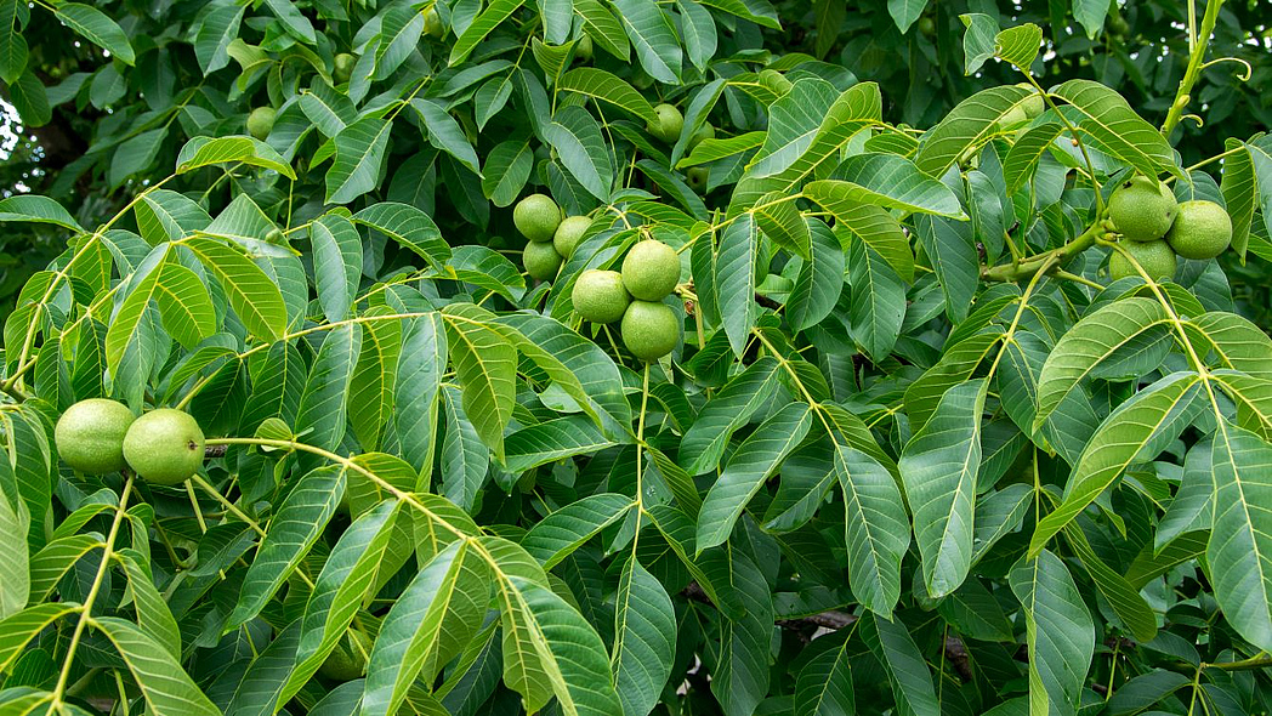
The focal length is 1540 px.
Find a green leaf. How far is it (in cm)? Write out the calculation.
Pixel: (947, 484)
Edges: (936, 597), (954, 388)
Span in the image = √((954 − 936)² + (597 − 388)²) = 210 px
Actual span ≈ 11.9 cm
Depth = focal length × actual span ÷ span in the image = 1540 × 11.9 ÷ 210 = 87.3 cm
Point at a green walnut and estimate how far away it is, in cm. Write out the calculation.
Pixel: (164, 447)
Edges: (124, 448), (203, 445)
Span in the image = √((203 − 124)² + (448 − 445)²) = 79 px
Actual span ≈ 4.6 cm
Depth = focal length × actual span ÷ span in the image = 1540 × 4.6 ÷ 79 = 89.7 cm
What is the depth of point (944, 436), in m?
0.893
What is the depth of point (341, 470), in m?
0.875
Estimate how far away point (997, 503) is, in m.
0.944
